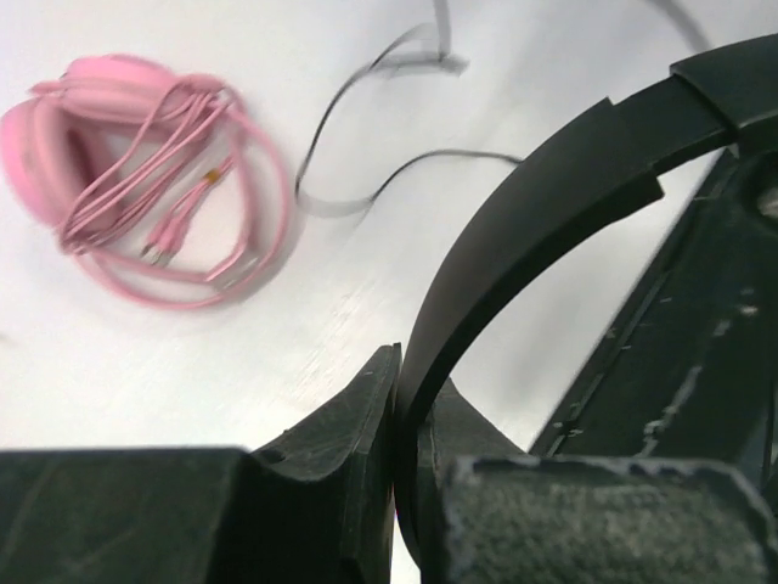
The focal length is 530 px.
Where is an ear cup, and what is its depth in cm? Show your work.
Position in the image: (56, 155)
Edge pixels: (15, 189), (76, 119)
Span in the image = √((76 - 15)² + (189 - 119)²) = 93 px
Actual span ≈ 7.0 cm
Distance = focal length · actual span / span in the image = 530 · 7.0 / 93 = 39.9 cm
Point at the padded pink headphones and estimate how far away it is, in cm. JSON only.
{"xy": [117, 94], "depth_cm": 37.9}
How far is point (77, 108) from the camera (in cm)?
38.7
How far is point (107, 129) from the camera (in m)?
0.435
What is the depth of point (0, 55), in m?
0.484
